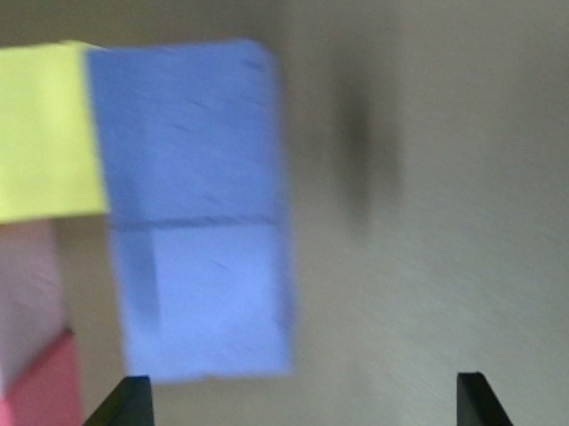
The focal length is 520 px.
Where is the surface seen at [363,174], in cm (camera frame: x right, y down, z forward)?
(3.7, -1.8, 23.7)

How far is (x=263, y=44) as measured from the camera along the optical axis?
0.756 ft

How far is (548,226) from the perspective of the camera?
0.235 meters

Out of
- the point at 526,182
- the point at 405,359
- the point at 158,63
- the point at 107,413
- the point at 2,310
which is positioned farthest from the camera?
the point at 405,359

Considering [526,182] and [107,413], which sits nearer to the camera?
[107,413]

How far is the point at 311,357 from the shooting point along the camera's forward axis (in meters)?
0.255

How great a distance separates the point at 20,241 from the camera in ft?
0.728

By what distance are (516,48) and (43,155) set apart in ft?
0.648

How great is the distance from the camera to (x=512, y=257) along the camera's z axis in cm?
23.9

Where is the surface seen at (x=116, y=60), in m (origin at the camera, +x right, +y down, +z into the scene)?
(-0.055, -0.051, 0.176)

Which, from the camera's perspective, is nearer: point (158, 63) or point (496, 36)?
point (158, 63)

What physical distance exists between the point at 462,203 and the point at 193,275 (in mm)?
128

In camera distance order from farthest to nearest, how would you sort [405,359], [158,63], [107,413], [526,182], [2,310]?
[405,359] → [526,182] → [2,310] → [158,63] → [107,413]

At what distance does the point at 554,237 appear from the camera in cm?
23.5

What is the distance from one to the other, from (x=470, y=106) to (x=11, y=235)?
0.201 m

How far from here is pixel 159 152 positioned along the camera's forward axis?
0.182 metres

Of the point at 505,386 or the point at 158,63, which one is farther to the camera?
the point at 505,386

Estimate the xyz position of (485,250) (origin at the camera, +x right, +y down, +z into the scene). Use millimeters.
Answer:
(96, 18, 239)

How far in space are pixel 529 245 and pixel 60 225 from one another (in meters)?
0.222

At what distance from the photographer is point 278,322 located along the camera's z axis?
0.192 meters

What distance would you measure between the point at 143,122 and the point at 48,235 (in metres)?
0.100

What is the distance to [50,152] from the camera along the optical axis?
7.22 inches

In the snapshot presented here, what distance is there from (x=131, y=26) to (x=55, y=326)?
14.1 centimetres
